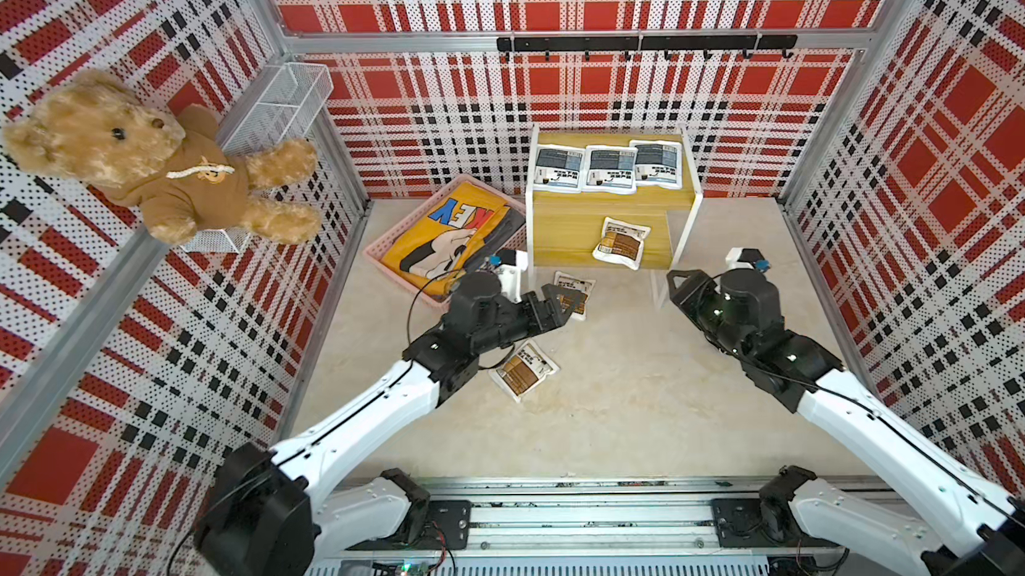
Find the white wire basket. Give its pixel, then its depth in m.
(287, 99), 0.900 m
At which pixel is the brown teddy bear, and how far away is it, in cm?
(95, 126), 49.1 cm
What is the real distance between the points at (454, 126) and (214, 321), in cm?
63.7
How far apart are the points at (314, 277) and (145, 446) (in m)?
0.477
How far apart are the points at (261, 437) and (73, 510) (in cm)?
33.6
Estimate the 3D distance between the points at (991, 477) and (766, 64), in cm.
83.4
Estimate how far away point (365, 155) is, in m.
1.176
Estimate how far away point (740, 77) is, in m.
1.017
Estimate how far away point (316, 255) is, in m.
1.068
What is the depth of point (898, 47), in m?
0.892
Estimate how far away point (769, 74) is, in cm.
100.1
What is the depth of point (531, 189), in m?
0.758
